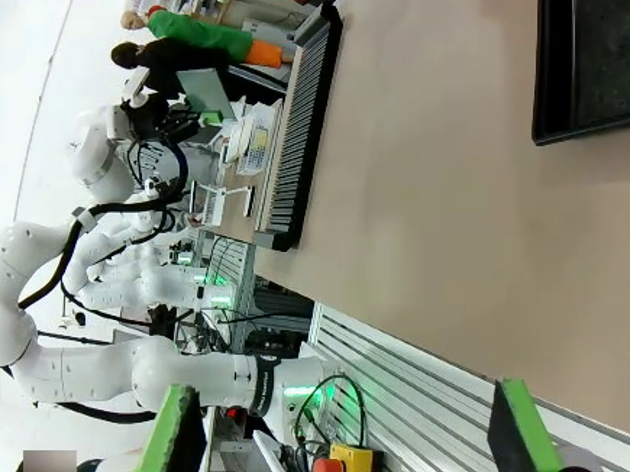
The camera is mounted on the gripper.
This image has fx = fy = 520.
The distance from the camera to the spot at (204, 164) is 3.32 m.
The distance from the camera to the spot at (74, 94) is 4.83 m.
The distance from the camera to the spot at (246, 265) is 2.16 m.
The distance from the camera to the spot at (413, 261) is 0.55 m.
